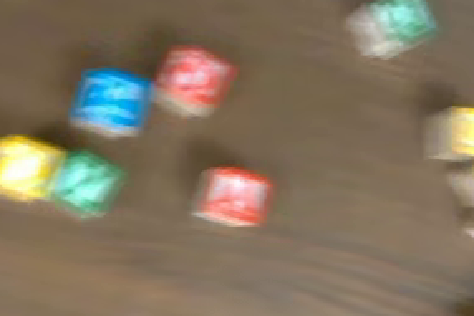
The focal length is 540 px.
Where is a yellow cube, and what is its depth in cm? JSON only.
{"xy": [24, 161], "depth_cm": 31.2}
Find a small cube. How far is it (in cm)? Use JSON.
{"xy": [391, 23], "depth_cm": 35.5}
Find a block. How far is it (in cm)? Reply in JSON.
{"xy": [111, 101], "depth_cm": 32.1}
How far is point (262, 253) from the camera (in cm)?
36.4
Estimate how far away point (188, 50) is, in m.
0.33
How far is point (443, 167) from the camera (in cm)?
38.9
